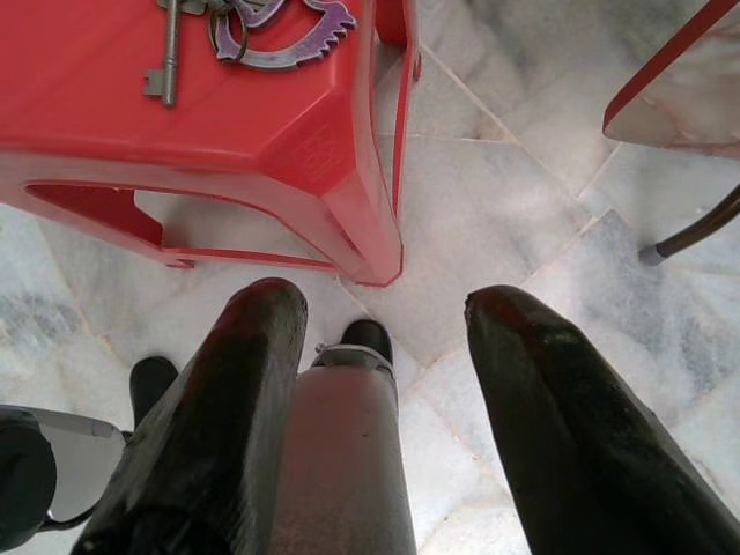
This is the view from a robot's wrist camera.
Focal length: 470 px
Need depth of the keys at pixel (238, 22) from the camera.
19.8 centimeters
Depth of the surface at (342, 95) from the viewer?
20.0 centimeters
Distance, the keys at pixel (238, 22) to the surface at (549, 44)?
57.3 centimeters
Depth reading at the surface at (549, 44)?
63.2 centimeters
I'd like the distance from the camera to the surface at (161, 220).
65.6 centimeters
